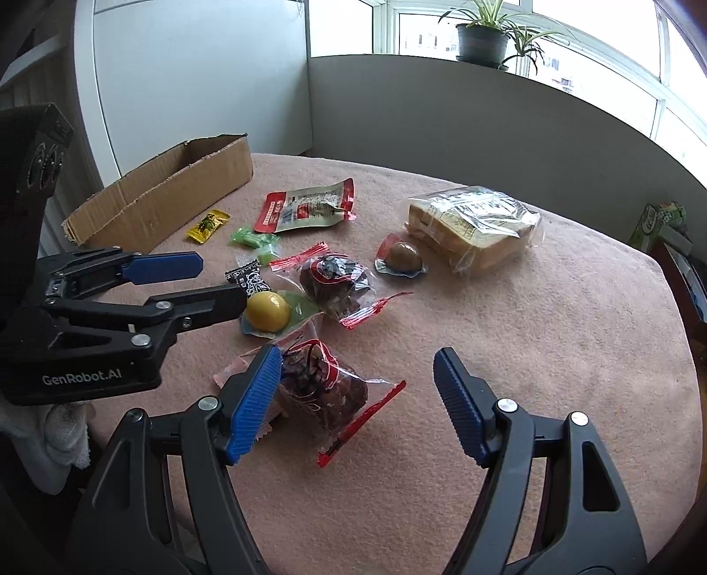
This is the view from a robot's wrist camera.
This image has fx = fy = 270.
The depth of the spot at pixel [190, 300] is 11 centimeters.
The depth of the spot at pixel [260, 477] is 10 centimeters.
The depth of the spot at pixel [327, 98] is 69 centimeters.
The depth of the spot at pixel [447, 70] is 51 centimeters.
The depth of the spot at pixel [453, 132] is 63 centimeters.
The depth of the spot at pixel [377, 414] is 13 centimeters.
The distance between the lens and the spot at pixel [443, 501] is 9 centimeters.
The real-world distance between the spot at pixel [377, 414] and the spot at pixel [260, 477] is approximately 7 centimeters.
